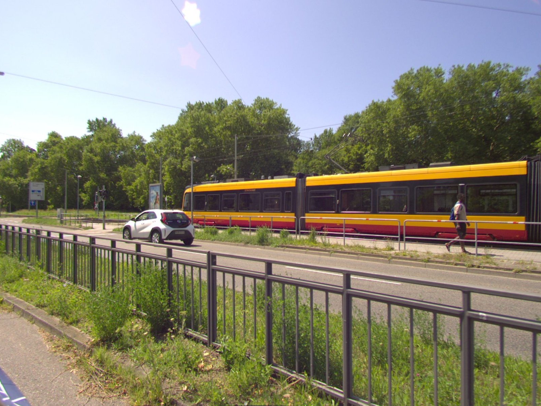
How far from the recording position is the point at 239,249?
13615 mm

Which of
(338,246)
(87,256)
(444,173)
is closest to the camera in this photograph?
(87,256)

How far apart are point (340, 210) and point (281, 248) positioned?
21.9 ft

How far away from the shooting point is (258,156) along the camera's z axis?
65343 mm

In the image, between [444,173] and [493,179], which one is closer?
[493,179]

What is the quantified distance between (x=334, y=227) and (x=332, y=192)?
1927mm

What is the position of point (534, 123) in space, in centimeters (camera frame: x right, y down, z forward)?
(3442, -1002, 4525)

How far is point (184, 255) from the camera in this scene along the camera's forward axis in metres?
11.4

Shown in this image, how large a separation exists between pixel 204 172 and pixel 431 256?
2398 inches

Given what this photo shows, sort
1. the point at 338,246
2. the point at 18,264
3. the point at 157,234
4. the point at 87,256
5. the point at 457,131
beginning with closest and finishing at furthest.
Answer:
1. the point at 18,264
2. the point at 87,256
3. the point at 338,246
4. the point at 157,234
5. the point at 457,131

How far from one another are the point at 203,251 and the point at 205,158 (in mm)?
62940

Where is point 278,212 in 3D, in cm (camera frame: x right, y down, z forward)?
(50, 56, 2122)

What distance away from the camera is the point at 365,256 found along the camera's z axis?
10812 mm

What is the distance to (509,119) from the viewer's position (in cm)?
5083

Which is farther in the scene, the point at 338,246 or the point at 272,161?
the point at 272,161

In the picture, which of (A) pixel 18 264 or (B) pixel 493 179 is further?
(B) pixel 493 179

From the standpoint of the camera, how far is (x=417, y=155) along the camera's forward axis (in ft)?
164

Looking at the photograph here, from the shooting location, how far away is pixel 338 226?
18.5 m

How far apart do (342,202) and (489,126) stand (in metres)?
41.4

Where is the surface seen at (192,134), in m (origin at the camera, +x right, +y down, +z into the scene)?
(-16.12, -13.63, 68.57)

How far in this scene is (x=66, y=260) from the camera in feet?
28.9

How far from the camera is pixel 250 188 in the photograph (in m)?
23.1

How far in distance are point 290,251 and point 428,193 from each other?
369 inches
